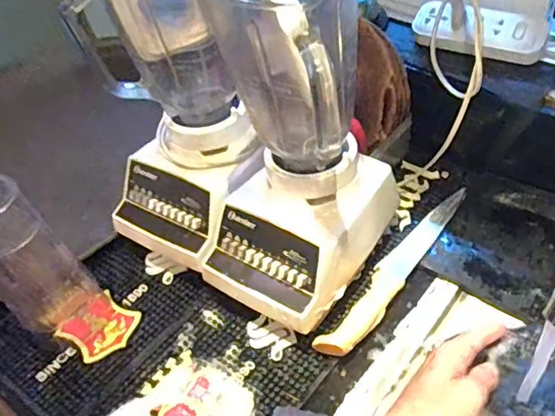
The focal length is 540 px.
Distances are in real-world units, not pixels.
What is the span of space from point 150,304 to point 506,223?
0.471m

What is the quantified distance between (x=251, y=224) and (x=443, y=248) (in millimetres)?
249

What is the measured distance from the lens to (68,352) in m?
0.676

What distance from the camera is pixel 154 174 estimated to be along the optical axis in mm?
720

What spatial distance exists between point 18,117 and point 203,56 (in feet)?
2.742

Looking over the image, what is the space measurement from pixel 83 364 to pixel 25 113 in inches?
31.33

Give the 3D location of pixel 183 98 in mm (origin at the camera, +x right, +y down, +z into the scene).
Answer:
(-107, -128, 670)

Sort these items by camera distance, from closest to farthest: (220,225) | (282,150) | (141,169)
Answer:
(282,150) → (220,225) → (141,169)

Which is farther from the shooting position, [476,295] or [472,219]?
[472,219]

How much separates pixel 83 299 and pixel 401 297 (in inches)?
16.12

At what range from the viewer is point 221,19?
497 millimetres

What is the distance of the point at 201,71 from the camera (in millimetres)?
623

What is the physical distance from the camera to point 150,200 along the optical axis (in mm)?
729

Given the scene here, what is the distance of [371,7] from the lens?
773mm

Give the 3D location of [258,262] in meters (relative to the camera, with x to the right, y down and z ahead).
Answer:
(-0.019, 0.063, 0.623)

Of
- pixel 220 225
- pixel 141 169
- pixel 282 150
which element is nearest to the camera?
pixel 282 150

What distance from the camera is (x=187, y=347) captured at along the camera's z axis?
64.7 cm

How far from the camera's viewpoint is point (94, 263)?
2.489ft

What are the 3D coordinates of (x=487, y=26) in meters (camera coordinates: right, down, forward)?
(0.277, -0.238, 0.689)

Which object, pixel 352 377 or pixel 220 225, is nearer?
pixel 352 377

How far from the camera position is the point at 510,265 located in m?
0.634

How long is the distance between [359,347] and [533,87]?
413mm
